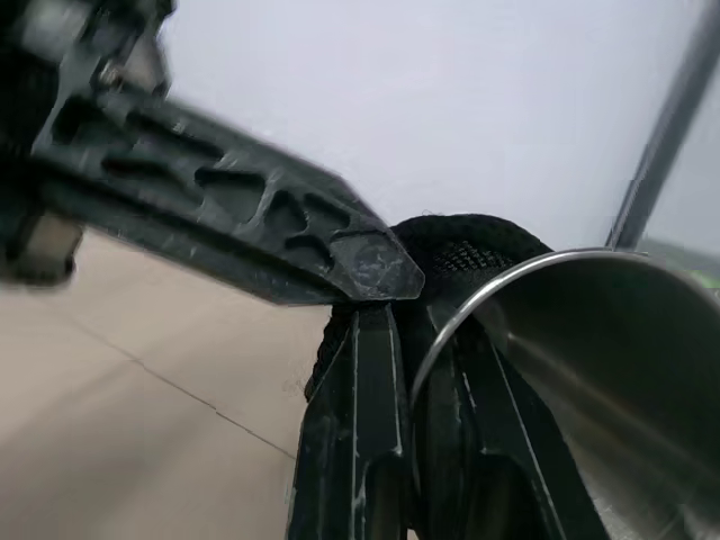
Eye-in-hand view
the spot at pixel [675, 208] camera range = 0.58 meters
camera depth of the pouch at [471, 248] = 0.11 meters
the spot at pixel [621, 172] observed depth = 0.60 meters
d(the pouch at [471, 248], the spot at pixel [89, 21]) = 0.09 meters
